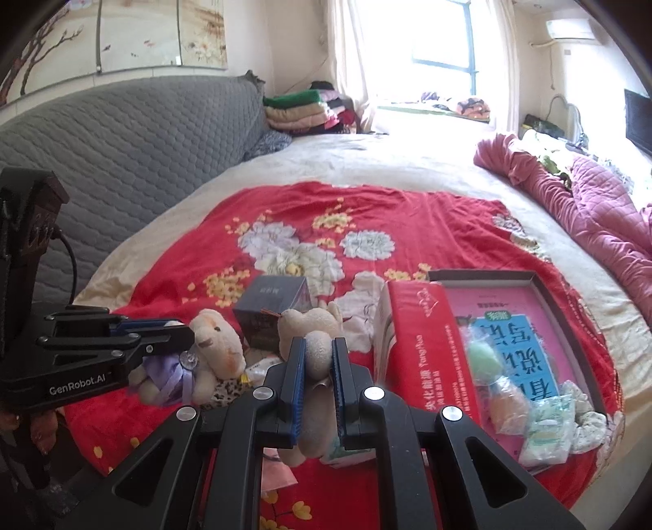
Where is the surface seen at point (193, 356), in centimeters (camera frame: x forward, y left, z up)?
(17.2, 10.0, -6.0)

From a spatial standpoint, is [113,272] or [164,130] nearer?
[113,272]

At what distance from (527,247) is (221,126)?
4.639ft

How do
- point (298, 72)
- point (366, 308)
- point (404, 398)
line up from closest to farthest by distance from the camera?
1. point (404, 398)
2. point (366, 308)
3. point (298, 72)

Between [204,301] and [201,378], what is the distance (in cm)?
24.1

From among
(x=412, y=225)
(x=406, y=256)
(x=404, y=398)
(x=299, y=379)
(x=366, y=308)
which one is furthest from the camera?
(x=412, y=225)

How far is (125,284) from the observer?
434 millimetres

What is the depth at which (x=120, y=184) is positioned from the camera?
569mm

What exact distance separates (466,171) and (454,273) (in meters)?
0.818

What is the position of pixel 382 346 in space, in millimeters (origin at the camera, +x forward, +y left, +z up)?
(227, -58, -63)

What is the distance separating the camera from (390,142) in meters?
1.361

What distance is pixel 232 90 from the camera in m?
1.186

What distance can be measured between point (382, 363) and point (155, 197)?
2.957ft

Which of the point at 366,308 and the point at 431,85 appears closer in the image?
the point at 366,308

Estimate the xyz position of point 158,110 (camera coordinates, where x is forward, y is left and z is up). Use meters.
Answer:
(0.671, 0.643, 0.668)

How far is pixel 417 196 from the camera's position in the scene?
0.652m

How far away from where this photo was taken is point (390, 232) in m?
0.512

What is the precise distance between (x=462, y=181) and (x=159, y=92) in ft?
4.134

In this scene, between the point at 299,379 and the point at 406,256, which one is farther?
the point at 406,256

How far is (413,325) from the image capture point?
0.216 metres

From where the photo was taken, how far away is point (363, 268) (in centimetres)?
41.8

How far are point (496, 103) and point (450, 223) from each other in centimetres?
290.7

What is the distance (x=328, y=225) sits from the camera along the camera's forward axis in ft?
1.829
